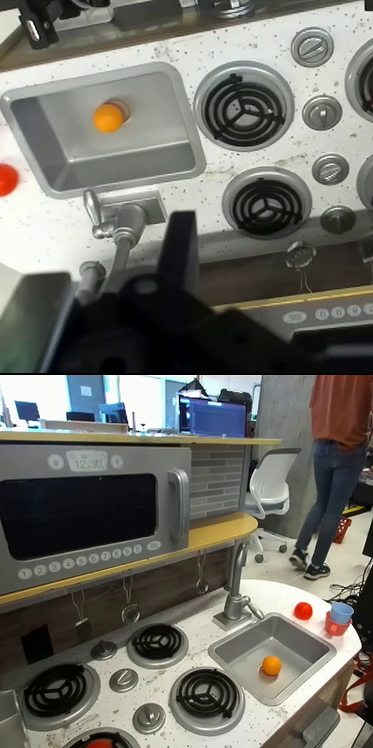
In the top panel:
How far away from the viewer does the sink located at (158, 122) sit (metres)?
Roughly 0.812 metres.

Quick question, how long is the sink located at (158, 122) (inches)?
Roughly 9.9 inches.

